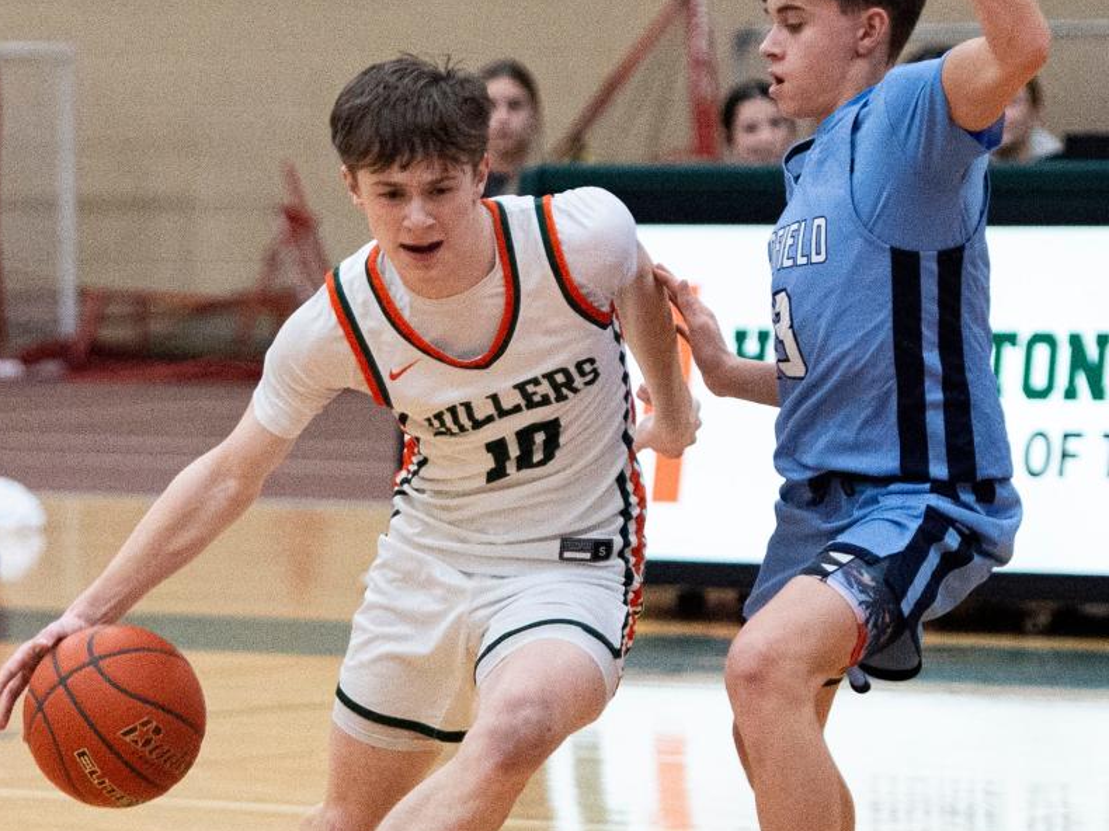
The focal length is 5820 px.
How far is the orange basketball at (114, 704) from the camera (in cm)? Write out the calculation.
Edge pixels: (22, 716), (206, 716)
Real size ~ 28.1 cm
Size in pixels = 206 - 22 = 184 px
Distance = focal length * real size / size in pixels = 5820 * 28.1 / 184 = 888.8 cm
